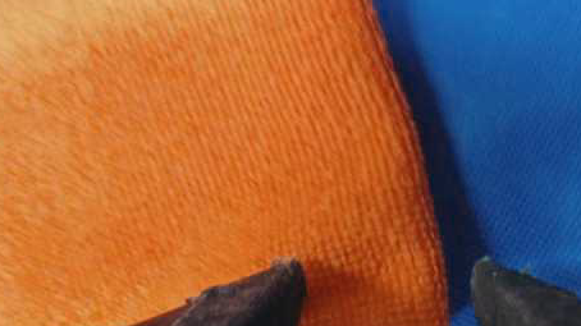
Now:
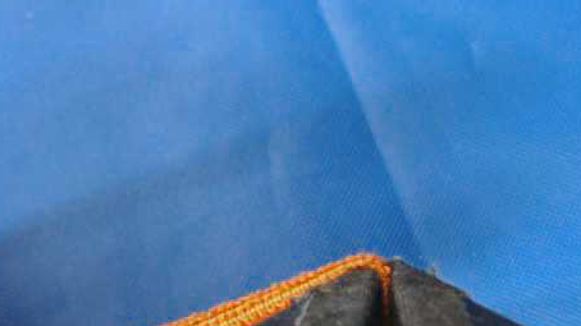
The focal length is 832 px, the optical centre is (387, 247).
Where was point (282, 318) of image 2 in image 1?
on the gripper
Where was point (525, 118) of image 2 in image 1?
out of view
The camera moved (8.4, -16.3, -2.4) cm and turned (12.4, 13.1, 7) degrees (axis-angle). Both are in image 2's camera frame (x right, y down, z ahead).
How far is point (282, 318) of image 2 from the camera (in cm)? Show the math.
In image 1: it moves with the camera, so can't triangulate
Depth by eye: about 11.0 cm
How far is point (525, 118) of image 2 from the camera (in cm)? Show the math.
In image 1: out of view, so can't triangulate
Depth by eye: about 25.0 cm
